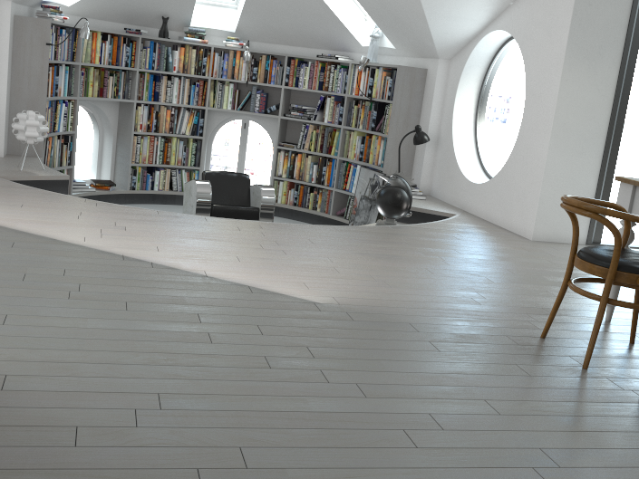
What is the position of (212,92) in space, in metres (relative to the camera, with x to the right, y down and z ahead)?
(-1.36, -1.86, 10.13)

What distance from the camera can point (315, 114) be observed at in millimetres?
9966

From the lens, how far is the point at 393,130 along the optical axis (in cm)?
894

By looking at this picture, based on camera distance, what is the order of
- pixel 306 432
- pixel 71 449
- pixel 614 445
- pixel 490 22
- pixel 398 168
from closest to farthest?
1. pixel 71 449
2. pixel 306 432
3. pixel 614 445
4. pixel 490 22
5. pixel 398 168

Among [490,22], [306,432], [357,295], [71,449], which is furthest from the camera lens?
[490,22]

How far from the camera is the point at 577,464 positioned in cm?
263

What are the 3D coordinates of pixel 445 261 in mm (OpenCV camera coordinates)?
(863, 149, 5533)

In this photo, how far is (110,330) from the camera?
330 centimetres

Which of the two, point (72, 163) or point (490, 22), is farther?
point (72, 163)

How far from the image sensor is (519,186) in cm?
706

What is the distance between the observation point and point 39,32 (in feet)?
25.6

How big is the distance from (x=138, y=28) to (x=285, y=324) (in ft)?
23.4

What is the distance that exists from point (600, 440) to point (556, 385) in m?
0.51

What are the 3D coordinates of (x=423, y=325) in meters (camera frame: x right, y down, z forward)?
(0.51, 0.42, 3.96)

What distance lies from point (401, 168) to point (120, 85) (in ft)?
11.5

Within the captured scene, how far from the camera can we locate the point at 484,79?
841cm

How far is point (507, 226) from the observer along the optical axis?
7225 millimetres

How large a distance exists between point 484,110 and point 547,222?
51.2 feet

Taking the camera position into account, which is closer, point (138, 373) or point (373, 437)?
point (373, 437)

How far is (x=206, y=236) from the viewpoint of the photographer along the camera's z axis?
17.5 ft

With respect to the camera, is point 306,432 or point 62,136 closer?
point 306,432

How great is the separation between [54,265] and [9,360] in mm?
1364

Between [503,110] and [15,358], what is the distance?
31173 millimetres
